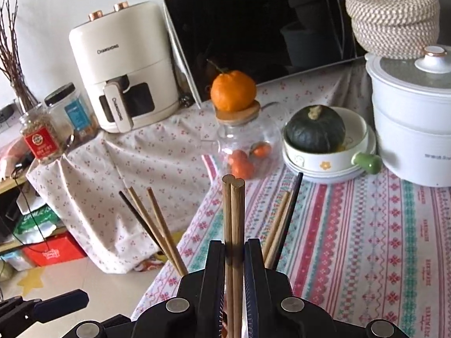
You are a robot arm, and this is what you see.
(1) Pick the green squash as your reference: is the white cooker pot at 431,103 to the left or to the right in the frame?
Solution: Right
(2) in terms of distance from the camera, is the white cooker pot at 431,103 farther or closer than the green squash?
Solution: Closer
(3) If the fingers spread to 20 centimetres, is the green squash narrow enough for them? Yes or no?
Solution: Yes
